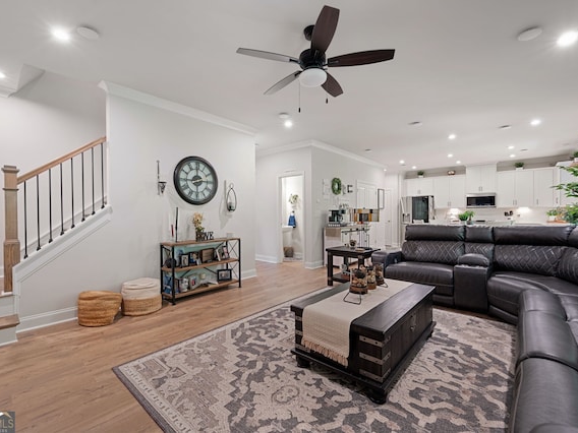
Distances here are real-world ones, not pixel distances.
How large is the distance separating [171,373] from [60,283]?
76.6 inches

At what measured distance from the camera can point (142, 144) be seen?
12.0 ft

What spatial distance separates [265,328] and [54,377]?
5.70ft

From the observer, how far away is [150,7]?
210 cm

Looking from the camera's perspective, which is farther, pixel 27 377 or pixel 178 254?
pixel 178 254

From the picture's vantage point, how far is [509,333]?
9.18 feet

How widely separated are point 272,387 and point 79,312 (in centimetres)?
236

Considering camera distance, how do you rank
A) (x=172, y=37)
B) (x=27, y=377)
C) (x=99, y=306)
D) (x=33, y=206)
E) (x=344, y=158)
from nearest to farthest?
(x=27, y=377) → (x=172, y=37) → (x=99, y=306) → (x=33, y=206) → (x=344, y=158)

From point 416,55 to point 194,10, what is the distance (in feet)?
7.13

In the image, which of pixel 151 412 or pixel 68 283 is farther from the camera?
pixel 68 283

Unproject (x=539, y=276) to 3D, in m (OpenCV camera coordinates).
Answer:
(2.84, 0.69, 3.28)

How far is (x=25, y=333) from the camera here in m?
2.66

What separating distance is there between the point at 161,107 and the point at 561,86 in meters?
5.29

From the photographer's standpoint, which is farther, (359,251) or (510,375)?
(359,251)

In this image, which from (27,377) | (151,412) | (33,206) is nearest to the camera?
(151,412)

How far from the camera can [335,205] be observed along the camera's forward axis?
6898 mm

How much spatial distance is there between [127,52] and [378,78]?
2738mm

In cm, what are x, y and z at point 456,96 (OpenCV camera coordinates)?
(228, -165, 390)

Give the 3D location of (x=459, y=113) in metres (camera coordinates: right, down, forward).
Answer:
(2.72, -1.66, 4.57)

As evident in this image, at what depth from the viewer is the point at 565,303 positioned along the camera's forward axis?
8.03 feet

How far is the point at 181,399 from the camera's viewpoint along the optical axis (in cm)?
177

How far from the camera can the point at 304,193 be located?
617 cm

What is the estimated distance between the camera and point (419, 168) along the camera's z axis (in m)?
9.67
